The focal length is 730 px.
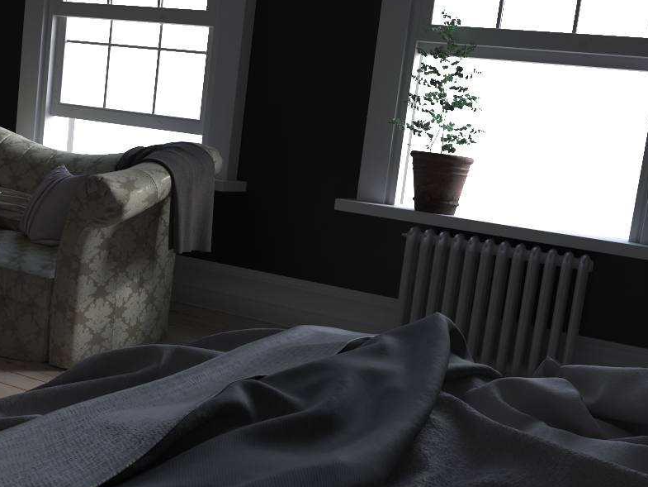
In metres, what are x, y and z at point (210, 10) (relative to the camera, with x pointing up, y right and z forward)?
(1.54, -0.75, 4.89)

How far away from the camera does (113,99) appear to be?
535 cm

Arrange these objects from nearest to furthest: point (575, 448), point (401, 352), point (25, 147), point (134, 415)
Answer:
point (134, 415) → point (575, 448) → point (401, 352) → point (25, 147)

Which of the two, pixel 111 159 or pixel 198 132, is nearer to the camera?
pixel 111 159

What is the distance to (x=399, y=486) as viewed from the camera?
1174mm

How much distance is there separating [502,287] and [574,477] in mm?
2977

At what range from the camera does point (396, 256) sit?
4.59m

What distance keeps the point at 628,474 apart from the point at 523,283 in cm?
324

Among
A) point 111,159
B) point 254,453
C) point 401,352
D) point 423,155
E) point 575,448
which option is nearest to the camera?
point 254,453

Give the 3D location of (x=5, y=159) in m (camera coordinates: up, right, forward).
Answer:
(0.55, -2.09, 4.92)

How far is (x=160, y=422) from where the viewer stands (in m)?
1.17

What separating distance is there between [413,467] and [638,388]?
0.57 meters

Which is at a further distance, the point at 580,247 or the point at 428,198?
the point at 428,198

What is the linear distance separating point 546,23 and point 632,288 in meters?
1.56

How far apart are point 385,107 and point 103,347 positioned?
211 cm

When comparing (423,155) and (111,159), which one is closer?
(423,155)

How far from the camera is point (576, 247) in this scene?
3863mm

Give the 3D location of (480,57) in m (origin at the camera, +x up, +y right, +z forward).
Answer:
(1.09, 0.92, 4.24)

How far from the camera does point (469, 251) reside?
4.01 metres

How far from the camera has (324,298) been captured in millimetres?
4783

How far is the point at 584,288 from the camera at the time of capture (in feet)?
12.7

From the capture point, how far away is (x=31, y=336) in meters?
3.61

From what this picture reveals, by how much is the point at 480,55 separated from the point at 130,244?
2242 mm
